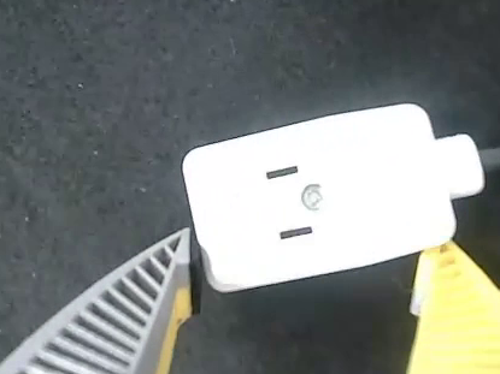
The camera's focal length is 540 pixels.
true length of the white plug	6cm
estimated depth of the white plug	12cm
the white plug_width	3cm
